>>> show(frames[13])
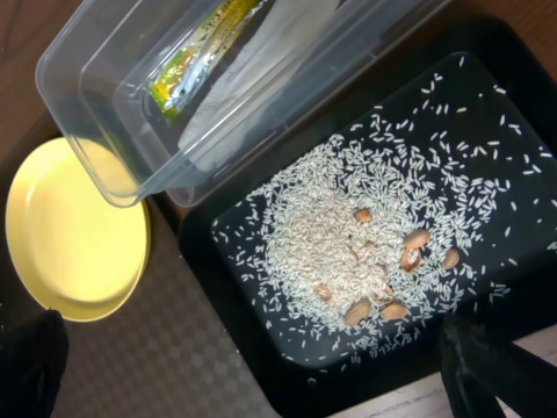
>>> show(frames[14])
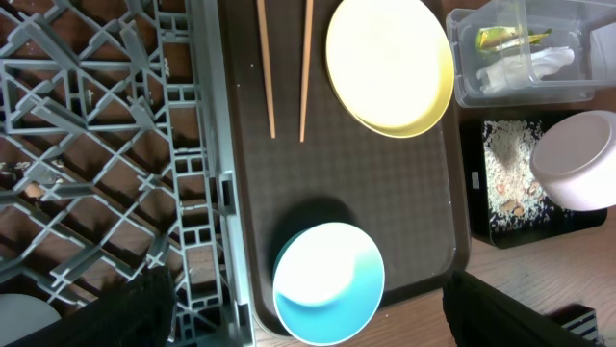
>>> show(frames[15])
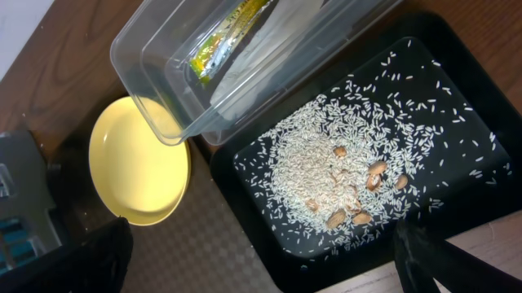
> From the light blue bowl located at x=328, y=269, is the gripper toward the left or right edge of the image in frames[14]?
left
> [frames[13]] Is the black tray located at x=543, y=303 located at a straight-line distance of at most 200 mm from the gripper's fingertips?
No.
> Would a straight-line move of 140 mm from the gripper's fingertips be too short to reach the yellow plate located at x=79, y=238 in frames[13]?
Yes.
